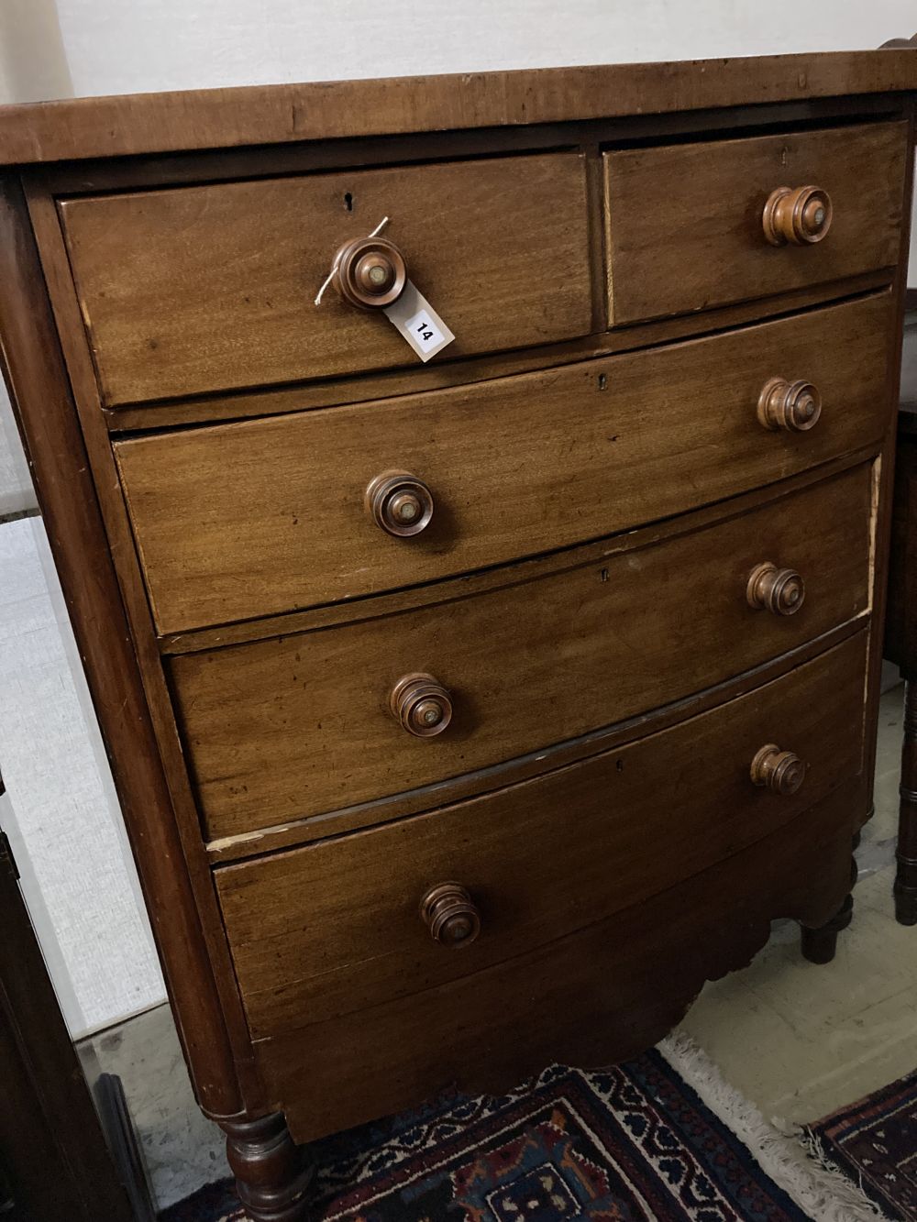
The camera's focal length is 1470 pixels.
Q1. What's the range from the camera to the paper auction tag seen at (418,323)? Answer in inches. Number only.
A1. 45.9

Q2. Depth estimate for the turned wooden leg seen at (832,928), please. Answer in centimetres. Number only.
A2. 187.1

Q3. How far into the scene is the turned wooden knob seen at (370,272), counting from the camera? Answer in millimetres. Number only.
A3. 1122

